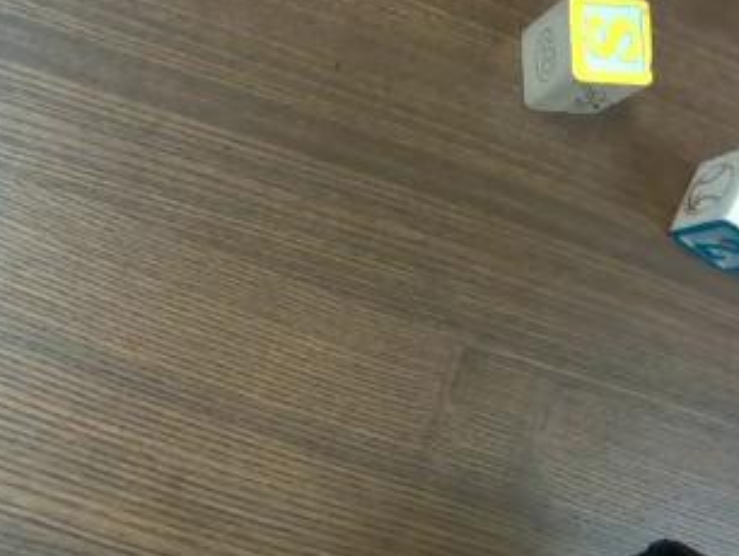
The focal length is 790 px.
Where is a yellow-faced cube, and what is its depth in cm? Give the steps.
Pixel: (588, 35)
Endpoints: (522, 53), (650, 53)
Apparent size = 650 - 522 = 128 px
True size ≈ 4.1 cm
Depth = focal length × true size / apparent size = 790 × 4.1 / 128 = 25.3 cm
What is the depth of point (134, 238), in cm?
25.1
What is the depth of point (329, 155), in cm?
26.5
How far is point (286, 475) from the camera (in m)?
0.253
